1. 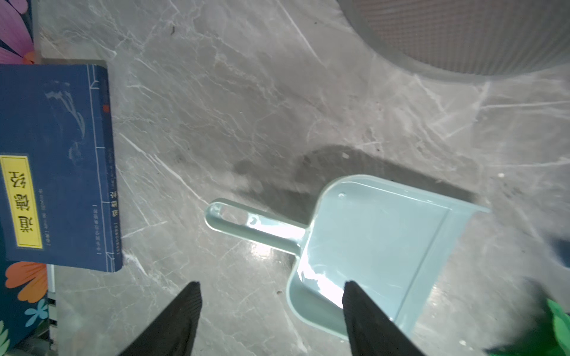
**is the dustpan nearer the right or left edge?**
right

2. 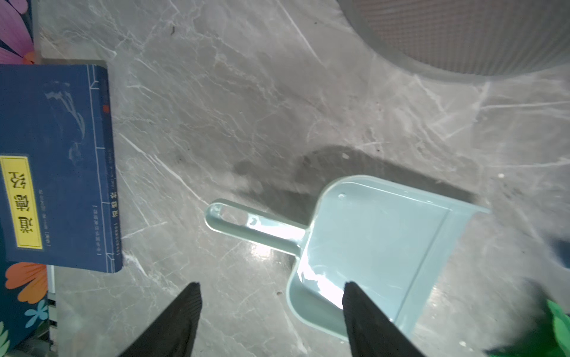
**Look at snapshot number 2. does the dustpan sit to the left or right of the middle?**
right

